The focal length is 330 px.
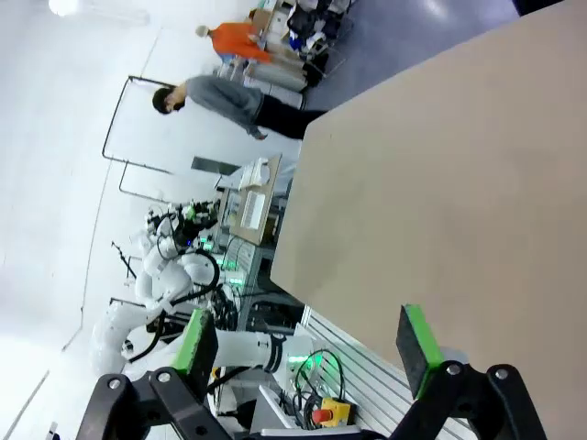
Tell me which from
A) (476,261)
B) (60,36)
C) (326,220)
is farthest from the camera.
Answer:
(60,36)

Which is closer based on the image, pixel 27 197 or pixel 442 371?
pixel 442 371

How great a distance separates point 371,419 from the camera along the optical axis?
702mm

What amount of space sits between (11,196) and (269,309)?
393.6cm

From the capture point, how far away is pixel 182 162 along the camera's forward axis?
4032mm

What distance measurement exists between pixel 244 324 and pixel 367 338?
1.648 metres

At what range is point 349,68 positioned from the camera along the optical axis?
3.189 metres

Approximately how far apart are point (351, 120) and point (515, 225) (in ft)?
1.997

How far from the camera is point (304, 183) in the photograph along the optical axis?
3.658ft

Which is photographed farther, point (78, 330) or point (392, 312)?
point (78, 330)

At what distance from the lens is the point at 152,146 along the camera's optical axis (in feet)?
12.662

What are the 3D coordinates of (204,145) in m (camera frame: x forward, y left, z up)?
(4.081, 1.165, 1.038)

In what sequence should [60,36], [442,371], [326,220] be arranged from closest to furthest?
[442,371], [326,220], [60,36]

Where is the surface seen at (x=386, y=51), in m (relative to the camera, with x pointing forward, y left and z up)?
(2.545, -0.801, 1.519)

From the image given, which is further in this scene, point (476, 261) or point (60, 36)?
point (60, 36)

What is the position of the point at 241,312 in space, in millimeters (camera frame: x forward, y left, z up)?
(2094, 345, -561)

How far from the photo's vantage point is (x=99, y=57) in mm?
3612

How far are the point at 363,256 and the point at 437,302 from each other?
241 mm

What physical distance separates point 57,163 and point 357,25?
13.668 ft

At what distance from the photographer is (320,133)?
3.566ft

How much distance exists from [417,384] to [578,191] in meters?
0.339

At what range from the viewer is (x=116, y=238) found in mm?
4035

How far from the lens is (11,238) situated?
3.404m
